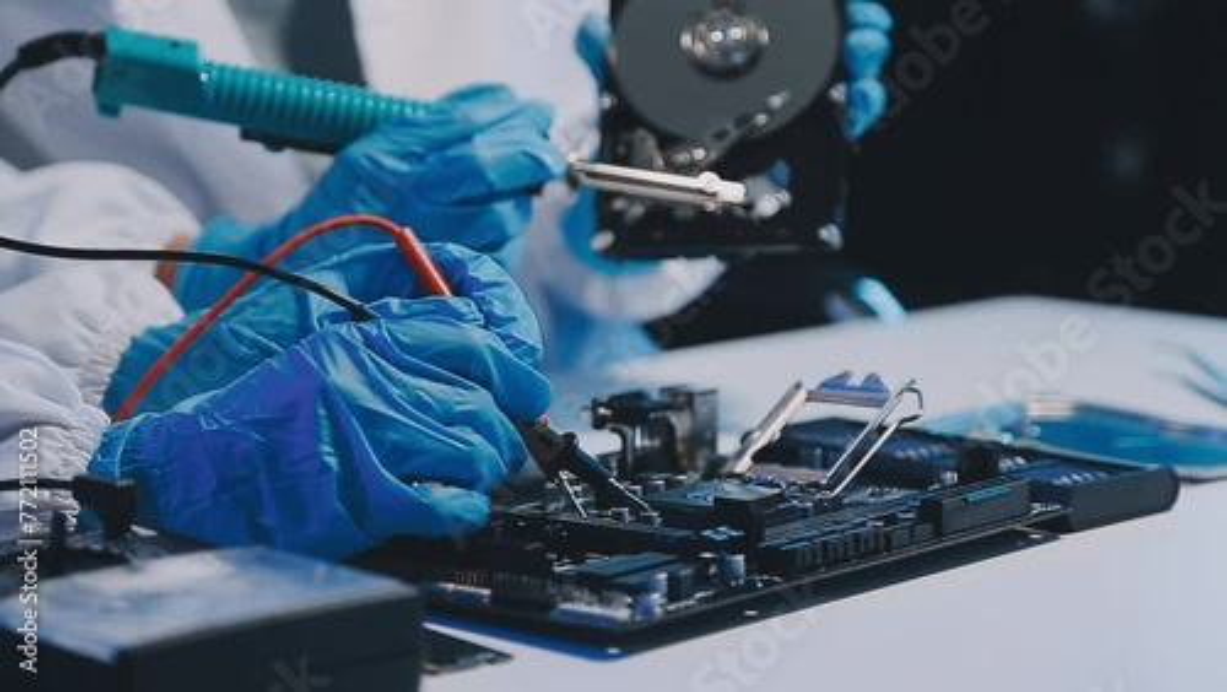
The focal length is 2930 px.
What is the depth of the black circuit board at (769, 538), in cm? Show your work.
Endpoints: (423, 600), (1171, 471)
Real size ≈ 22.8 cm
Size in the image = √((1171 − 423)² + (600 − 471)²) = 759 px
Distance from the camera = focal length × real size / size in the image = 2930 × 22.8 / 759 = 88.0 cm
